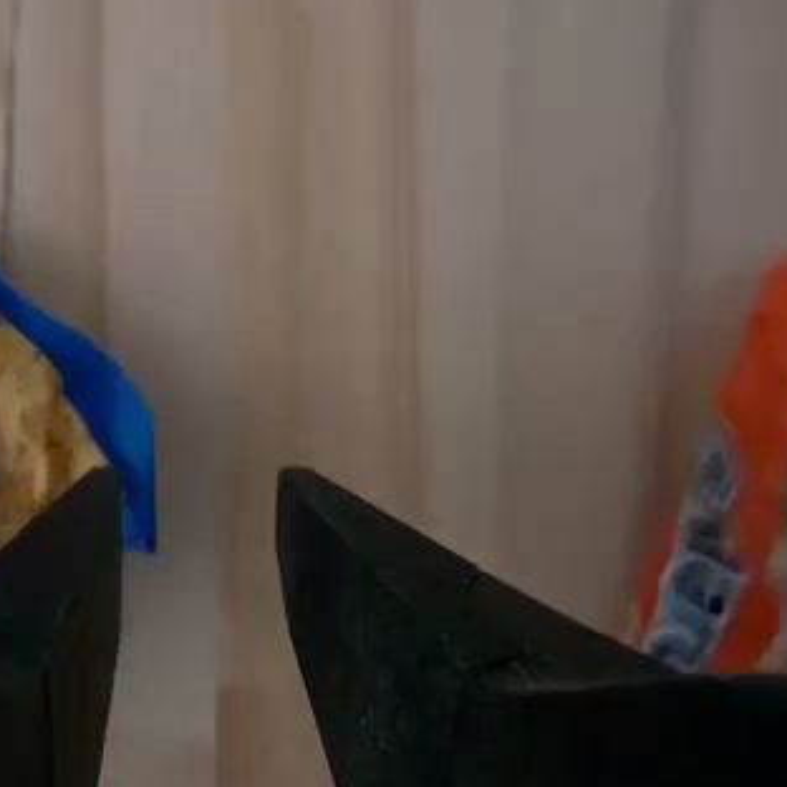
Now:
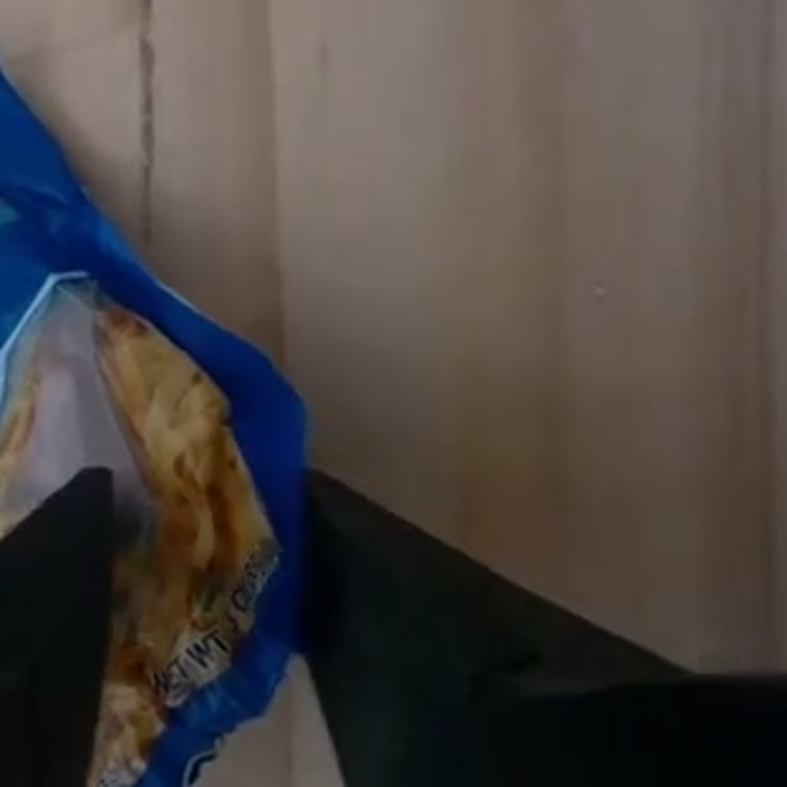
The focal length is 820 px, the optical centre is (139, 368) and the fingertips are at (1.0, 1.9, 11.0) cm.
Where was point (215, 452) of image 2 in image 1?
[53, 412]
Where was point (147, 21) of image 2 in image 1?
[7, 96]
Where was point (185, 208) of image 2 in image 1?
[35, 232]
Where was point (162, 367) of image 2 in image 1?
[12, 348]
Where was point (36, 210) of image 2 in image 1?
out of view
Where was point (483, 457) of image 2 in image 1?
[245, 417]
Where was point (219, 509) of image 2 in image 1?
[57, 456]
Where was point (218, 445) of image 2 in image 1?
[55, 406]
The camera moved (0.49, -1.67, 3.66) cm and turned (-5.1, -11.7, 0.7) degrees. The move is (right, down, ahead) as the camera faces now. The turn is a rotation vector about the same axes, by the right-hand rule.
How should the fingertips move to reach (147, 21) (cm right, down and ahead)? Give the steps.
Same point in image 1: (7, 96)
Lens distortion: small
With the camera's turn undone = (7, 96) rotated by (5.1, 11.7, -0.7) degrees = (170, 17)
Parallax in x = 170 − 147 = 23 px
Pixels from centre = 170 − 139 = 31 px
Depth = (focal length × move right − pixels from centre × move ahead) / parallax = (820 × 0.49 − 31 × 3.66) / 23 = (401.8 − 113.46) / 23 = 288.34 / 23 = 12.5 cm
Right of the camera = (x − centre x) × depth / focal length = (147 − 139) × 12.5 / 820 = 0.1 cm
Down from the camera = (y − centre y) × depth / focal length = (21 − 368) × 12.5 / 820 = -5.3 cm
From the fingertips = (right, down, depth) − fingertips = (0.1, -5.3, 12.5) − (1.0, 1.9, 11.0) = (-0.9, -7.2, 1.5) cm
Between the fingers? no
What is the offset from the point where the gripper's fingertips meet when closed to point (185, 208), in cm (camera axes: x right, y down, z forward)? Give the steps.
Same point in image 1: (35, 232)
Lens distortion: small
With the camera's turn undone = (35, 232) rotated by (5.1, 11.7, -0.7) degrees = (201, 157)
Parallax in y = 157 − 208 = -51 px
Pixels from centre = 157 − 368 = -211 px
Depth = (focal length × move down − pixels from centre × move ahead) / parallax = (820 × (-1.67) − (-211) × 3.66) / (-51) = (-1369.4 − (-772.26)) / (-51) = -597.14 / (-51) = 11.7 cm
Right of the camera = (x − centre x) × depth / focal length = (185 − 139) × 11.7 / 820 = 0.7 cm
Down from the camera = (y − centre y) × depth / focal length = (208 − 368) × 11.7 / 820 = -2.3 cm
From the fingertips = (right, down, depth) − fingertips = (0.7, -2.3, 11.7) − (1.0, 1.9, 11.0) = (-0.3, -4.2, 0.7) cm
Between the fingers? no
